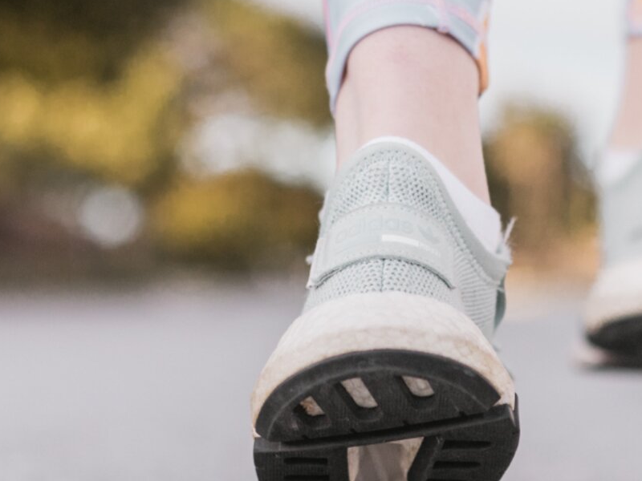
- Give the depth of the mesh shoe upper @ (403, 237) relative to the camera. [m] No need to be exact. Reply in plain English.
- The estimated depth of the mesh shoe upper @ (403, 237) from the camera is 0.64 metres.
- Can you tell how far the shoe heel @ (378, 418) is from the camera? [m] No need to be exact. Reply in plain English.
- The shoe heel @ (378, 418) appears at a camera distance of 0.60 metres.
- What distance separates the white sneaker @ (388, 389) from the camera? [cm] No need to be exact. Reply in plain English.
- Measured from the camera, the white sneaker @ (388, 389) is 59 centimetres away.
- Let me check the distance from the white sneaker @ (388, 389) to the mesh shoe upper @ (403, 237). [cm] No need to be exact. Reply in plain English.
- From the white sneaker @ (388, 389) to the mesh shoe upper @ (403, 237) it is 7 centimetres.
